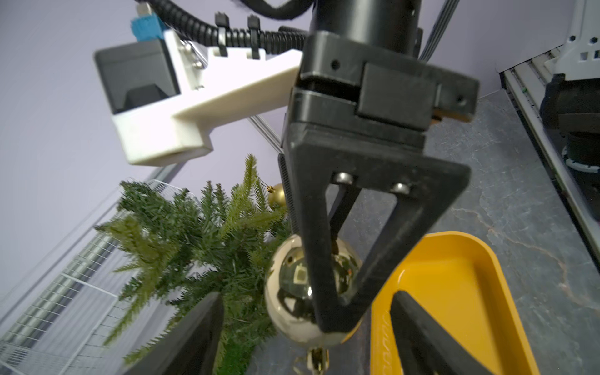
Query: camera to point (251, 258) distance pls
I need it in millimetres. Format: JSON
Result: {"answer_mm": 267}
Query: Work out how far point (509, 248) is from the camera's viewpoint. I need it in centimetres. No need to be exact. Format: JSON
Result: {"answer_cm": 31}
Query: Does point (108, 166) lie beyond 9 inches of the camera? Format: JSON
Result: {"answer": true}
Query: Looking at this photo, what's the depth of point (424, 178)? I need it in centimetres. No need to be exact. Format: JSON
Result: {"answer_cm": 7}
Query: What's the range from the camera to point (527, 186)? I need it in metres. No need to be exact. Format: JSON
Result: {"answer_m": 0.34}
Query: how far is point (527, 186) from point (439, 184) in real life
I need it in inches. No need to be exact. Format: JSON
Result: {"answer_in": 17}
